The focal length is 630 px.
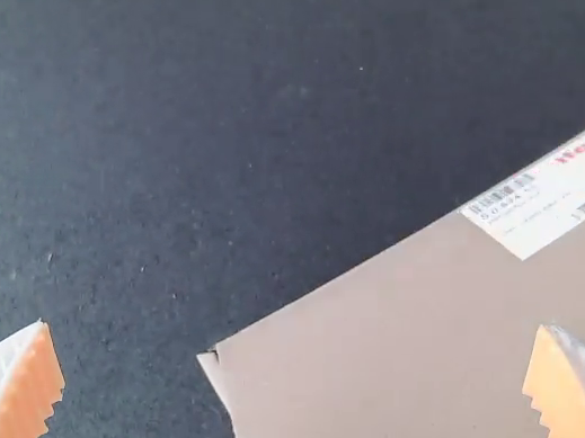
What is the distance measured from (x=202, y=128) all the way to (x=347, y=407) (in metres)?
0.185

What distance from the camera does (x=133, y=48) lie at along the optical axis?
34.2 centimetres

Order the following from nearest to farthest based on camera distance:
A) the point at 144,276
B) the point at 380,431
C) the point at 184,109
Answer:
the point at 380,431
the point at 144,276
the point at 184,109

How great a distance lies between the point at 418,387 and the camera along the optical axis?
0.590ft

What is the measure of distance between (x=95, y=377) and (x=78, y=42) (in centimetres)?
20.2

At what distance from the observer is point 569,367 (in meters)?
0.104

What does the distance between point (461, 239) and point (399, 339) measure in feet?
0.126

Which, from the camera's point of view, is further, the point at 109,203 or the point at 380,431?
the point at 109,203

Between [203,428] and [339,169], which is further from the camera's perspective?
[339,169]

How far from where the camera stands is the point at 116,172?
32.0 cm

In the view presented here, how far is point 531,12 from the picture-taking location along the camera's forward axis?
315mm

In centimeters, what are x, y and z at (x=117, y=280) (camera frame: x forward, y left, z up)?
(30.3, 8.8, -3.1)

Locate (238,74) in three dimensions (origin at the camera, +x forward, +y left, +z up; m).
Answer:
(0.326, 0.029, 0.078)

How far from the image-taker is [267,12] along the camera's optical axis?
1.103 feet

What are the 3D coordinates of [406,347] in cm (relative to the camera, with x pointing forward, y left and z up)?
(18.5, -3.5, -3.9)

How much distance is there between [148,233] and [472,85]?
0.184 metres

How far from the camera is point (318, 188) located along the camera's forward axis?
303 mm

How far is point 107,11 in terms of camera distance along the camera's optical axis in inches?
13.94

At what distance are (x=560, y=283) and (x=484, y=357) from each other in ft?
0.116

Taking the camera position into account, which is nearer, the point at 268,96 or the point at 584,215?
the point at 584,215

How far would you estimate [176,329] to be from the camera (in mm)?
292

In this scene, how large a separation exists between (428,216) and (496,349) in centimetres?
12.0

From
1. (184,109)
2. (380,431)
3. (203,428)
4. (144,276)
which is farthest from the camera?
(184,109)
